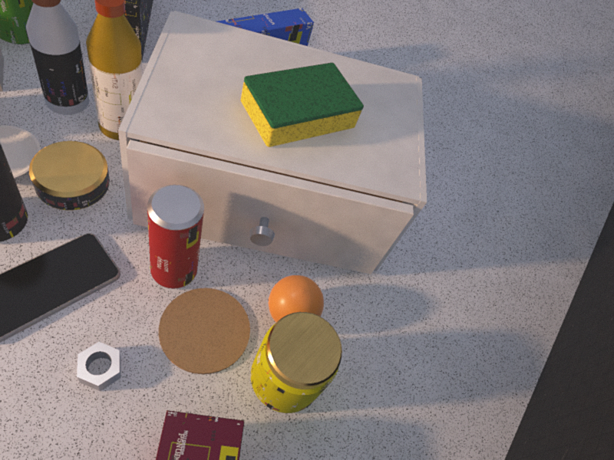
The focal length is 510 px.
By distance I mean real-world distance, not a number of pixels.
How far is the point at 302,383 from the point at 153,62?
0.37m

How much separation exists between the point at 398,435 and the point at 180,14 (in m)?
0.55

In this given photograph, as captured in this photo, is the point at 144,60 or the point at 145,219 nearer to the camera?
the point at 145,219

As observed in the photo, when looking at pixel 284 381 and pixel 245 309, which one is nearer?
pixel 284 381

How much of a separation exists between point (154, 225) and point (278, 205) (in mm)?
132

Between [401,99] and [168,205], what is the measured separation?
12.25 inches

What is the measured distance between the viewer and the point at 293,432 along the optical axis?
52.6 centimetres

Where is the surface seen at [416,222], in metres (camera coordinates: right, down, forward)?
(0.155, -0.010, 0.718)

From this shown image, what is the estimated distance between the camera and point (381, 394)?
0.57 metres

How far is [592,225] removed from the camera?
2.621 ft

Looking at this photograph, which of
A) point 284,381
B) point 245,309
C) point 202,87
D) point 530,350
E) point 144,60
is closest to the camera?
point 284,381

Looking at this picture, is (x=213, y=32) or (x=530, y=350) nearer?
(x=213, y=32)

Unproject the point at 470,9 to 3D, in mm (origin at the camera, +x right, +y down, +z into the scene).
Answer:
(347, -467, 1072)

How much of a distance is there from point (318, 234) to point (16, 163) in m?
0.38

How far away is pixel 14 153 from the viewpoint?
0.62m

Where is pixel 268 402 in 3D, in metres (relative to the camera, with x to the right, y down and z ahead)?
(-0.040, 0.177, 0.517)

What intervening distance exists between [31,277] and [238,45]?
13.70 inches

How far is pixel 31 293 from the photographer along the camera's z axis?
53.2cm

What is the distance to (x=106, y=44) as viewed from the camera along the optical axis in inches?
21.98

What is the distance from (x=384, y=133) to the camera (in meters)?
0.57

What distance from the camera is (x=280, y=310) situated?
0.55 meters

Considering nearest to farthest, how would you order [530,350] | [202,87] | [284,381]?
[284,381] → [202,87] → [530,350]

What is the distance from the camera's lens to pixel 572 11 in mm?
1172
